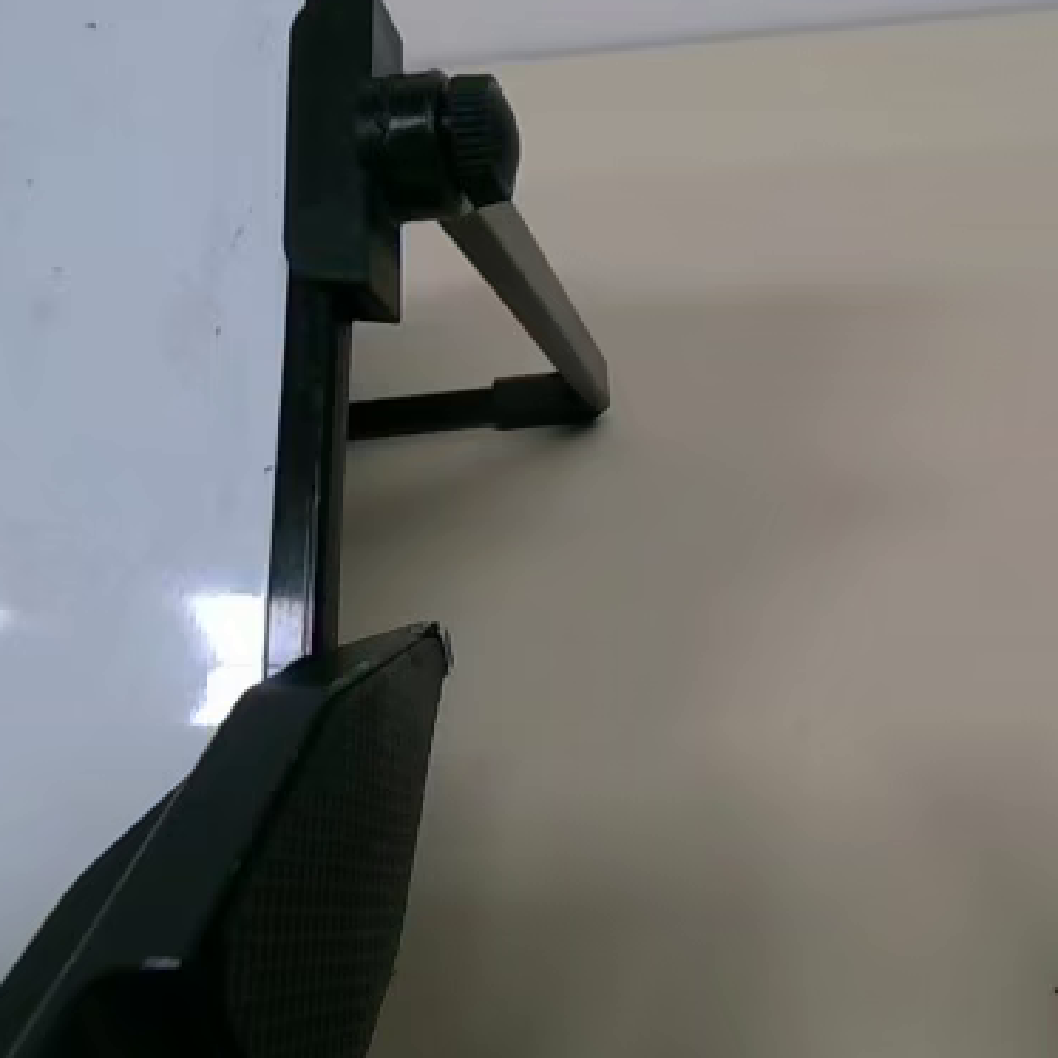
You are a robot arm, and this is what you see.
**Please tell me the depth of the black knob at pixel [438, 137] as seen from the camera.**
12.5 cm.

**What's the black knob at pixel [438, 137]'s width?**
1.8 cm.

